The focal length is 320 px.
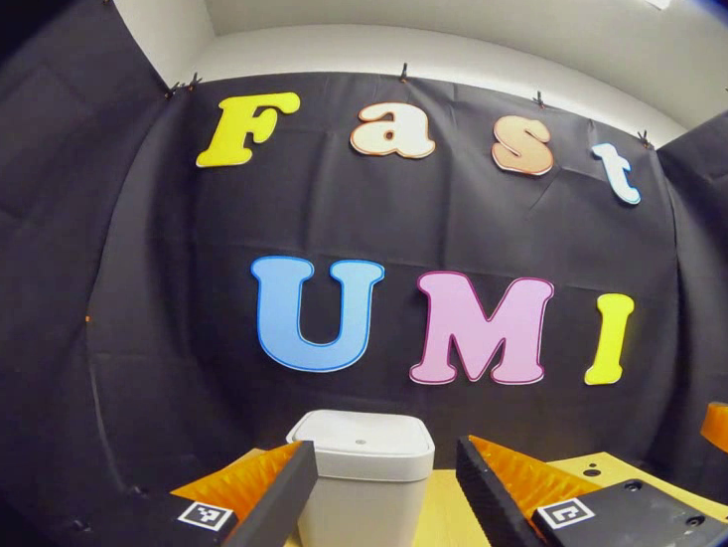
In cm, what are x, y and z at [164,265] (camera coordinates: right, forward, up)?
(-55.0, 75.1, 3.5)

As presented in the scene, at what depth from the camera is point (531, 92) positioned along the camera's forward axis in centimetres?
83.1

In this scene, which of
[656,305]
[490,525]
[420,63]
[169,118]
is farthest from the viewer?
[420,63]

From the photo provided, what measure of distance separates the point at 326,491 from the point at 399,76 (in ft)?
4.023

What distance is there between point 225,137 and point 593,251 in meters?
1.141

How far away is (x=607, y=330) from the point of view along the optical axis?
70.0 cm

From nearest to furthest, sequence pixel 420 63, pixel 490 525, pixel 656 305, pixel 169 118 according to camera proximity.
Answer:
pixel 490 525 < pixel 656 305 < pixel 169 118 < pixel 420 63

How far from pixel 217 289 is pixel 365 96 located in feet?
2.556

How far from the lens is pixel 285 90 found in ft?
2.799

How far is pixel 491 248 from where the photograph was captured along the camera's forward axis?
0.766m

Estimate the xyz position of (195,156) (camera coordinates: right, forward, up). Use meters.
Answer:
(-0.517, 0.811, 0.409)

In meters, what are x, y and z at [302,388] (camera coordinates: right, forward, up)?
(-0.163, 0.759, -0.332)

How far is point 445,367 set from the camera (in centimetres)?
73.3

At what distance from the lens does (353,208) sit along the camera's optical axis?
79.3 centimetres

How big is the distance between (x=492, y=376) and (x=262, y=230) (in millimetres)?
724

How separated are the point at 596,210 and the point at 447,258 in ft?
1.690

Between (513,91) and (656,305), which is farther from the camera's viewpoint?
(513,91)

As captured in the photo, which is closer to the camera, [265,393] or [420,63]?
[265,393]

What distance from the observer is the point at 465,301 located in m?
0.747

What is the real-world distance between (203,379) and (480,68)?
1.464 meters

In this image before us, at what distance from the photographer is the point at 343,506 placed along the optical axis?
32.5 cm

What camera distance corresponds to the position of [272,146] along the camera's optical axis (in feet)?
2.680

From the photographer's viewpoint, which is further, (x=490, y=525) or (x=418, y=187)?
(x=418, y=187)
